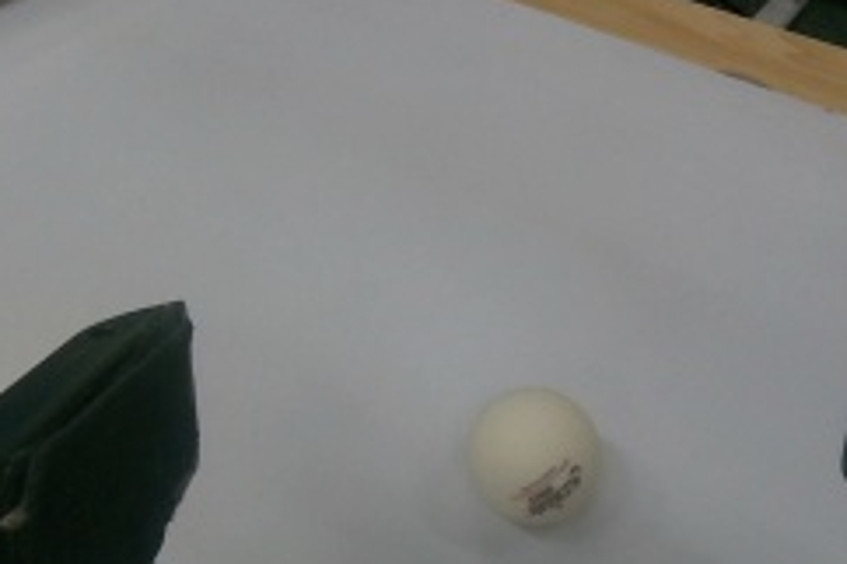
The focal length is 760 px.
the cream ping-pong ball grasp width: 3.7cm.
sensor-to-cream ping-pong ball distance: 21.5cm.
